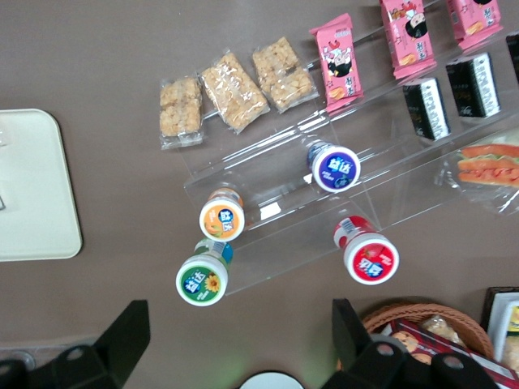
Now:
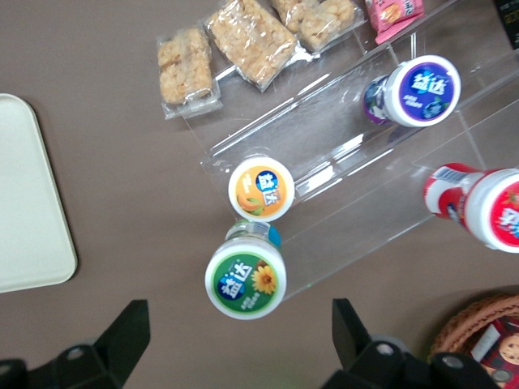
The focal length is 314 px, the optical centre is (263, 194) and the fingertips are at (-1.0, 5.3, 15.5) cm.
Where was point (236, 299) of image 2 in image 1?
[194, 293]
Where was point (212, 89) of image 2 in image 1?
[198, 130]
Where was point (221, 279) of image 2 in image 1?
[186, 280]
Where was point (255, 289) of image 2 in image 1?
[206, 288]
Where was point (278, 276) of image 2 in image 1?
[221, 282]
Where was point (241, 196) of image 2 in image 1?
[207, 223]
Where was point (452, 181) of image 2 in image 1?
[346, 230]
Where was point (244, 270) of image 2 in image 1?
[200, 276]
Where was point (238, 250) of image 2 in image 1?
[198, 264]
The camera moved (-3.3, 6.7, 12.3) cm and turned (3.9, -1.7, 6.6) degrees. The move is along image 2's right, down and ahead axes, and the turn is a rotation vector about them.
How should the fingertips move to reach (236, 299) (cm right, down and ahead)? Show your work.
Match in image 1: (194, 293)
Lens distortion: small
With the camera's turn undone = (194, 293) rotated by (-3.9, 1.7, -6.6) degrees = (215, 323)
Shift in y = 323 - 299 = 24 px
Pixels from centre = 323 - 194 = 129 px
Depth = (focal length * move down - pixels from centre * move ahead) / shift = (314 * 6.7 - 129 * 12.3) / 24 = (2103.8 - 1586.7) / 24 = 517.1 / 24 = 21.5 cm
Right of the camera = (x - centre x) * depth / focal length = (236 - 263) * 21.5 / 314 = -1.8 cm
Down from the camera = (y - centre y) * depth / focal length = (299 - 194) * 21.5 / 314 = 7.2 cm
Offset = (right, down, depth) - fingertips = (-1.8, 7.2, 21.5) - (-1.0, 5.3, 15.5) = (-0.8, 1.9, 6.0) cm
Would closing now pinch that exact spot? no
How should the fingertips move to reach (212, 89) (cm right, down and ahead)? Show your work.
Match in image 1: (198, 130)
Lens distortion: small
With the camera's turn undone = (198, 130) rotated by (-3.9, 1.7, -6.6) degrees = (203, 159)
Shift in y = 159 - 89 = 70 px
Pixels from centre = 159 - 194 = -35 px
Depth = (focal length * move down - pixels from centre * move ahead) / shift = (314 * 6.7 - (-35) * 12.3) / 70 = (2103.8 - (-430.5)) / 70 = 2534.3 / 70 = 36.2 cm
Right of the camera = (x - centre x) * depth / focal length = (212 - 263) * 36.2 / 314 = -5.9 cm
Down from the camera = (y - centre y) * depth / focal length = (89 - 194) * 36.2 / 314 = -12.1 cm
Offset = (right, down, depth) - fingertips = (-5.9, -12.1, 36.2) - (-1.0, 5.3, 15.5) = (-4.9, -17.4, 20.7) cm
Would closing now pinch that exact spot? no
